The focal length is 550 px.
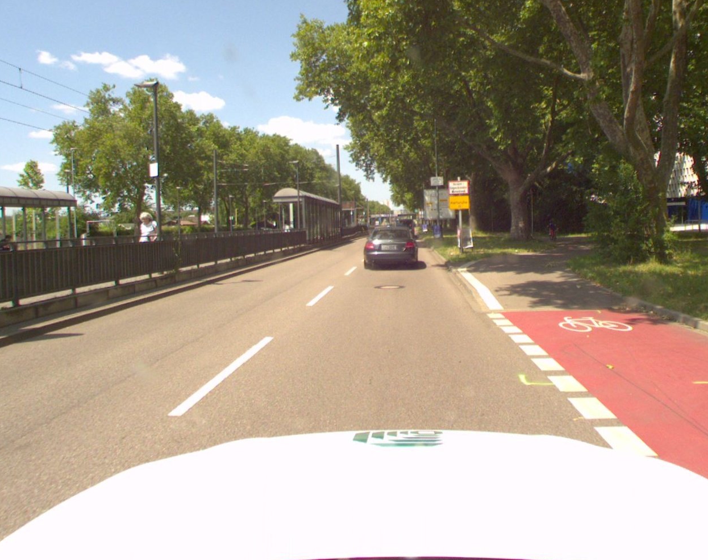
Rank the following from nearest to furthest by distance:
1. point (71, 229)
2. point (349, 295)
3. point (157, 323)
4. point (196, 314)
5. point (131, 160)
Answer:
point (157, 323) → point (196, 314) → point (349, 295) → point (131, 160) → point (71, 229)

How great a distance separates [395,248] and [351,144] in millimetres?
50116

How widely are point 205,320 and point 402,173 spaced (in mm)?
63957

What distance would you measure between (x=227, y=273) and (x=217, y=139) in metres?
67.4

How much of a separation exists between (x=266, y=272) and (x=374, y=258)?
3552mm

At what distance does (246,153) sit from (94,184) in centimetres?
2350

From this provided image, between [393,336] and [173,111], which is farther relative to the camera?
[173,111]

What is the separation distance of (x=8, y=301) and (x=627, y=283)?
431 inches

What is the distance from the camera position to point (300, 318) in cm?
910

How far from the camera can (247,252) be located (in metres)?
20.3

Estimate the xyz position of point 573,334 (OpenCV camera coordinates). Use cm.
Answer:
(294, 71, 731)

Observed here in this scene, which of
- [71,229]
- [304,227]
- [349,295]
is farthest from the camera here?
[71,229]

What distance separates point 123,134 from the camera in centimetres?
5668

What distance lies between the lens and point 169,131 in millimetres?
61522

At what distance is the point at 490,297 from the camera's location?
1108 centimetres

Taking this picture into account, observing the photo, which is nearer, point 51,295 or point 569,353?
point 569,353

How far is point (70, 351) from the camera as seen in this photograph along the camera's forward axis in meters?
7.17

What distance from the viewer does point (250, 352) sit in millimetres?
6865

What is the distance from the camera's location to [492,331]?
7.79 m

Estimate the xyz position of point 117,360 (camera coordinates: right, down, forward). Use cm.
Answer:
(-265, 88, 658)

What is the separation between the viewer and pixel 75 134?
5947 centimetres

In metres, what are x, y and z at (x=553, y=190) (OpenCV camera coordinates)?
(23.27, -10.32, 62.01)

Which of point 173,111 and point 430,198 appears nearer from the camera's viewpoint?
point 430,198
